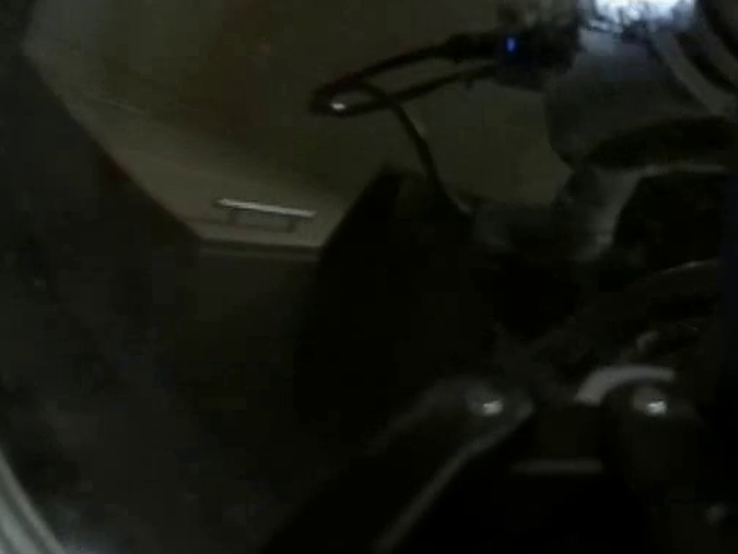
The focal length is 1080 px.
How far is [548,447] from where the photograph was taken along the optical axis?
11.6 centimetres

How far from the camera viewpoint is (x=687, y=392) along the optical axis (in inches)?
4.77

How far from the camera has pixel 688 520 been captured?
0.10 meters

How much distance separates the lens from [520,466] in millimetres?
113
